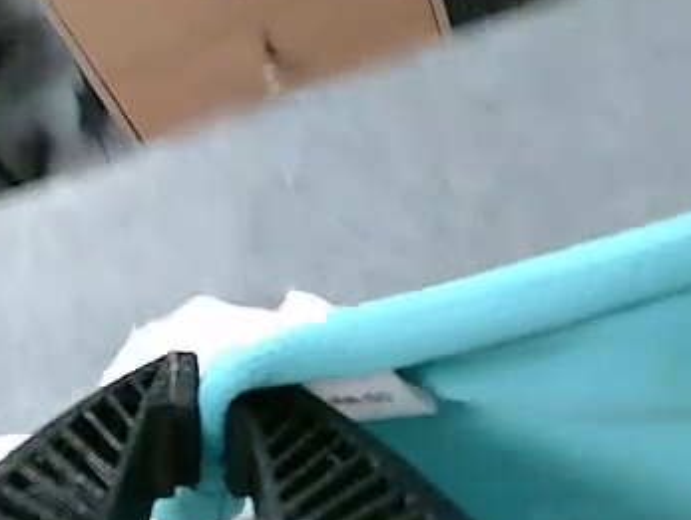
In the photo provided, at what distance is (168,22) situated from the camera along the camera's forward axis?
1326 millimetres

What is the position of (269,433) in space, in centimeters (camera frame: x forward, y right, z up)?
(11.7, -1.0, -2.2)

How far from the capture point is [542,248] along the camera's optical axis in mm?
447

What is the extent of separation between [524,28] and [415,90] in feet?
0.230

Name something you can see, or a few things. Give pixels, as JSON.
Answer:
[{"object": "cloth", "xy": [620, 389]}]

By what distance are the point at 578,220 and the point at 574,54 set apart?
0.366 feet

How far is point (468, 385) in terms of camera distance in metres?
0.132

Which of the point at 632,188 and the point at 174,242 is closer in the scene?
the point at 632,188

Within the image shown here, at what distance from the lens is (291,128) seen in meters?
0.572

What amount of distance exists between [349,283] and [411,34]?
3.223 feet

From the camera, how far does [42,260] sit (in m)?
0.602

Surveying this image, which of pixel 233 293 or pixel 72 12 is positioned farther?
pixel 72 12

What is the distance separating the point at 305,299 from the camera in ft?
1.583

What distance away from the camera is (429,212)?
0.488 metres

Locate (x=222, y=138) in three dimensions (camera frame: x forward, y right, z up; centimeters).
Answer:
(59.4, -8.2, 8.1)

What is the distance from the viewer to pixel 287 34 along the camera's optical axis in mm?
1367

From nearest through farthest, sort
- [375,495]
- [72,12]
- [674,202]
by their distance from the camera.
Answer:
[375,495] → [674,202] → [72,12]

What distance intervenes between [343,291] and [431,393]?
0.350 metres
